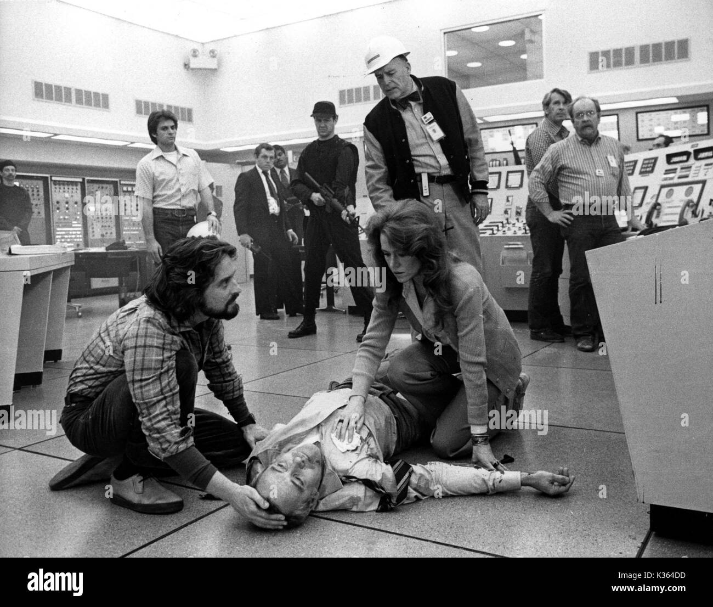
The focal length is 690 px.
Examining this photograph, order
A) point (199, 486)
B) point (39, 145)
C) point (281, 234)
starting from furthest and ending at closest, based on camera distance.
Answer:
point (39, 145), point (281, 234), point (199, 486)

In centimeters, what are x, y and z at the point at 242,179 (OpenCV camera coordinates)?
(-103, -112, 622)

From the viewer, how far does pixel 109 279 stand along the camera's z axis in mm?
10945

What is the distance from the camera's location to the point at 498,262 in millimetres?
5547

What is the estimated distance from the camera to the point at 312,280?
5.07 m

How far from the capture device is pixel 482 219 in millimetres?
3295

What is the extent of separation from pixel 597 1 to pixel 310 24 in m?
4.37

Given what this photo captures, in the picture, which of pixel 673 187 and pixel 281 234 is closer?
pixel 673 187

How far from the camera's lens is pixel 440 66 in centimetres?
969

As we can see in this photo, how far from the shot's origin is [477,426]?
205 cm

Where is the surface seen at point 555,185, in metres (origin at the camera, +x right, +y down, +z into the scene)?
(1.24, -0.73, 4.27)

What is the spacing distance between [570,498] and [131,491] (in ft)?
4.02

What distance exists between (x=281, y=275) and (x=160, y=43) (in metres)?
6.66

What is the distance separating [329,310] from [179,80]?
6.73 m

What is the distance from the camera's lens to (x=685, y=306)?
1503 mm

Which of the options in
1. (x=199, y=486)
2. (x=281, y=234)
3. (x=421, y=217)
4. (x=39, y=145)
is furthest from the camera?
(x=39, y=145)

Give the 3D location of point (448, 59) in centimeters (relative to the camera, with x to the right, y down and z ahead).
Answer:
(131, -346, 977)

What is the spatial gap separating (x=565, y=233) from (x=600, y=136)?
0.60 m

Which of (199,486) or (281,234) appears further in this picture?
(281,234)

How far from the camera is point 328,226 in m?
4.98

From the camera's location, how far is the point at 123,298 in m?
7.92

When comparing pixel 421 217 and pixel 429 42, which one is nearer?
pixel 421 217

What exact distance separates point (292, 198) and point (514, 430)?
507cm
